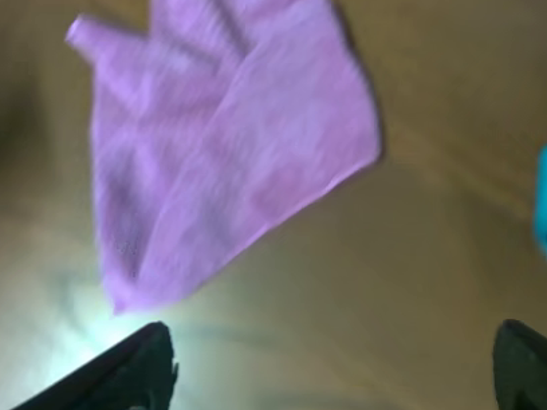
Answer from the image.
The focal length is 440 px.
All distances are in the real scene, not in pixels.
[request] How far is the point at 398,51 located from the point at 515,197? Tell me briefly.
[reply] Roughly 0.164 metres in a straight line.
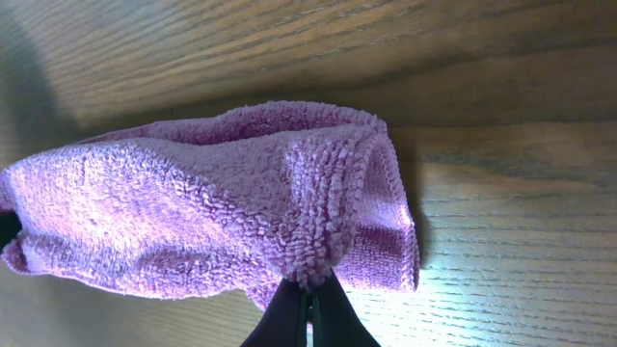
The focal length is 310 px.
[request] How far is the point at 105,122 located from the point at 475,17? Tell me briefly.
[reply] Roughly 0.250 metres in a straight line.
